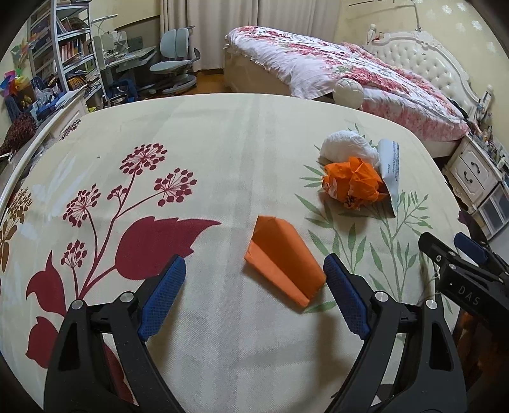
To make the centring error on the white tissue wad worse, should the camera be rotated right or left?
left

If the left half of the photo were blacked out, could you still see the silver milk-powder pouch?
yes

